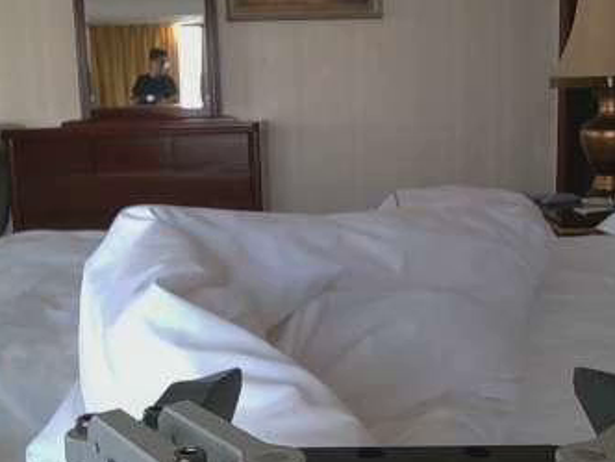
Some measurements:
the spot at column 471, row 138 vs the spot at column 608, row 301, which is further away
the spot at column 471, row 138

Give the depth of the spot at column 106, row 197 relative to the camera.
11.3 feet

What distance separates the spot at column 367, row 36 from the camera?
12.3 feet

Does the spot at column 567, row 149 lie farther from the camera than the spot at column 614, row 41? (Y/N)
Y

How far from the camera would you say the spot at column 569, row 93 is?
12.0 feet

Estimate the distance that separates the spot at column 106, row 197 and the spot at column 569, row 93.
7.7 feet

Measure how far the spot at column 608, row 301 and the spot at column 567, row 149 are from each other.
8.3 feet

